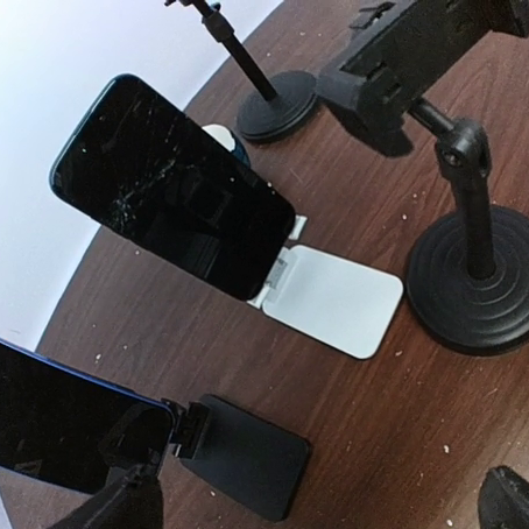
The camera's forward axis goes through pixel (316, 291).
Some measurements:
Q: Using camera axes x right, y down, z forward, what displacement in millimeters would take the gripper's fingertips to the phone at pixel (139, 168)?
A: (-90, -115, 83)
